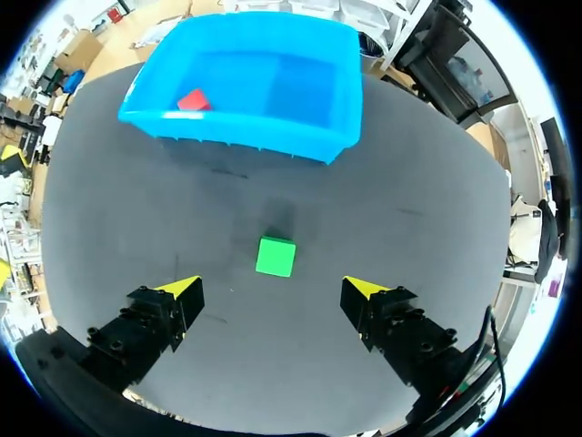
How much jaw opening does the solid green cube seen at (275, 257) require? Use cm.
2.9cm

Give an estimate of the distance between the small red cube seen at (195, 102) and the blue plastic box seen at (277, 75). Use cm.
10.6cm

